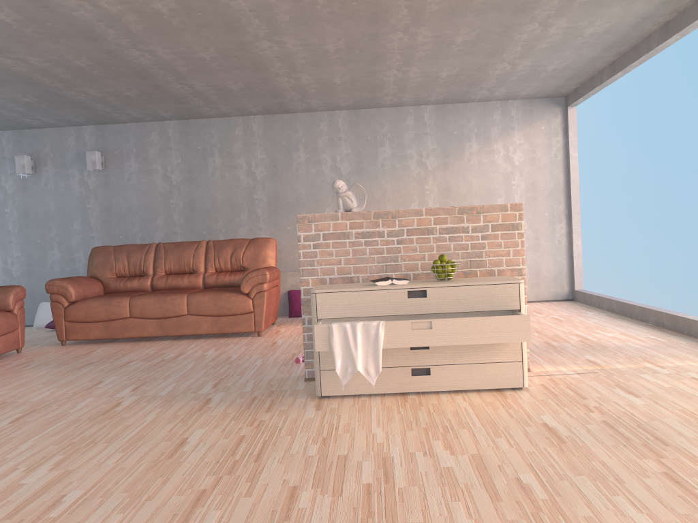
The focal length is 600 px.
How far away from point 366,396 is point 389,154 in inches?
178

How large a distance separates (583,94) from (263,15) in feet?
13.3

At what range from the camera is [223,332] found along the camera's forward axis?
5778 millimetres

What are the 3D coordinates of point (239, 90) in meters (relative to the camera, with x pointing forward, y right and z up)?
(6.18, -1.12, 1.75)

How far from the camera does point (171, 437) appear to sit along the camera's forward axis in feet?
9.29

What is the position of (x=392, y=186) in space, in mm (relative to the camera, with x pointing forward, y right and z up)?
(7404, 530, 923)

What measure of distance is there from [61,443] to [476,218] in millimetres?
2591

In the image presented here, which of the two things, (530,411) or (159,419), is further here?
(159,419)

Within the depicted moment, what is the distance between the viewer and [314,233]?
150 inches

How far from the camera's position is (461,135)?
24.1 feet

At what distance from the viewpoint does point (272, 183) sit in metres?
7.45

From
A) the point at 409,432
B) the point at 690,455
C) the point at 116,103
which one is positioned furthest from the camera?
the point at 116,103

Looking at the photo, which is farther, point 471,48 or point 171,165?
point 171,165

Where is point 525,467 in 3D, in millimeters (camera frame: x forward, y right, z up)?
(2253, 657, -768)

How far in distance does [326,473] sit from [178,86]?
15.4 ft

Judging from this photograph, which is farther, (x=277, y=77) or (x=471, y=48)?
(x=277, y=77)

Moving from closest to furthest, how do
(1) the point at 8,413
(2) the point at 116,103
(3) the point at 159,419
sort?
(3) the point at 159,419, (1) the point at 8,413, (2) the point at 116,103

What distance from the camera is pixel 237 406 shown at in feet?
10.9

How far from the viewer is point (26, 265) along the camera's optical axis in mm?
7601

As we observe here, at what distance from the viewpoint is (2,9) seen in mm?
3861

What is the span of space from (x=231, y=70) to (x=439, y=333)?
350 centimetres

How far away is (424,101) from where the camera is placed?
23.5 ft

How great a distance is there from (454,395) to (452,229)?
104 cm
